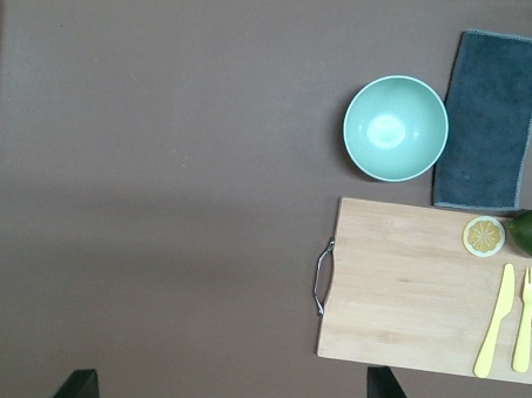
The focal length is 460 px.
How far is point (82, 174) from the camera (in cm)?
64.0
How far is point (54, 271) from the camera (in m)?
0.660
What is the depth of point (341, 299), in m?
0.647
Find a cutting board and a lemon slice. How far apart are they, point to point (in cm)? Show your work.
Cutting board: at (409, 302), depth ~ 64.6 cm
Lemon slice: at (485, 230), depth ~ 62.8 cm
Difference across the image ~ 14.4 cm
Depth difference = 64.6 - 62.8 = 1.8 cm
Straight-line distance = sqrt(difference across the image**2 + depth difference**2) = sqrt(14.4**2 + 1.8**2) = 14.5 cm
